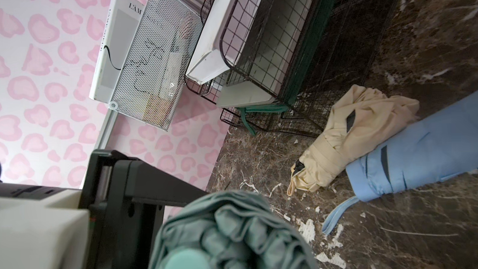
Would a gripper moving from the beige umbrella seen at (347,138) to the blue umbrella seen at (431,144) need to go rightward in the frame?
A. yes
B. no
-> A
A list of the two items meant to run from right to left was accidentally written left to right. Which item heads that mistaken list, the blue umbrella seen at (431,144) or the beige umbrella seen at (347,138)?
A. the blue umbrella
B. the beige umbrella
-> B
